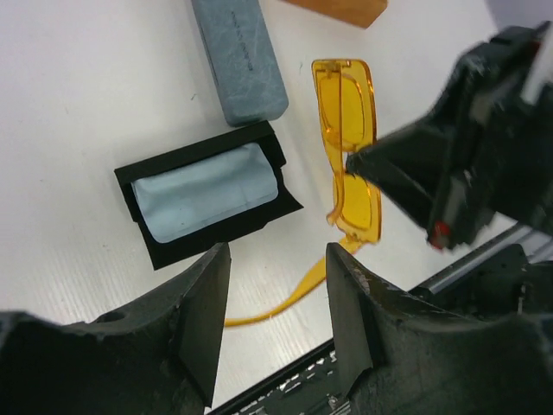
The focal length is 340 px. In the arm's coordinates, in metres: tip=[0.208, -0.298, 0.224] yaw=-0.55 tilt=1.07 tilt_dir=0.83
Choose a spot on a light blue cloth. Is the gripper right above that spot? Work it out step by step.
Light blue cloth: pixel (181, 201)
Where the gripper would land: (211, 256)
Error right in the image ≈ -0.032 m
Error up in the image ≈ 0.054 m
Image right, in the arm's axes = (cos(yaw), sin(yaw)) = (cos(-0.55), sin(-0.55)) = (0.853, -0.523)
Image up, in the arm's axes = (-sin(yaw), cos(yaw)) = (0.523, 0.853)
Move = error right * image right + error up * image up = -0.032 * (0.853, -0.523) + 0.054 * (0.523, 0.853) = (0.001, 0.063) m
Target = tip + move = (0.208, -0.298) + (0.001, 0.063) = (0.209, -0.235) m
Length of the move = sqrt(0.001^2 + 0.063^2) = 0.063 m
Lined up (within 0.02 m)? 0.063 >= 0.02, so no
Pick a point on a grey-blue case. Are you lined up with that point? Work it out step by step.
Grey-blue case: pixel (237, 42)
Where the gripper would land: (211, 256)
Error right in the image ≈ 0.014 m
Error up in the image ≈ 0.220 m
Image right, in the arm's axes = (cos(yaw), sin(yaw)) = (cos(-0.55), sin(-0.55)) = (0.853, -0.523)
Image up, in the arm's axes = (-sin(yaw), cos(yaw)) = (0.523, 0.853)
Move = error right * image right + error up * image up = 0.014 * (0.853, -0.523) + 0.220 * (0.523, 0.853) = (0.127, 0.180) m
Target = tip + move = (0.208, -0.298) + (0.127, 0.180) = (0.335, -0.118) m
Length of the move = sqrt(0.127^2 + 0.180^2) = 0.220 m
Lined up (within 0.02 m)? 0.220 >= 0.02, so no
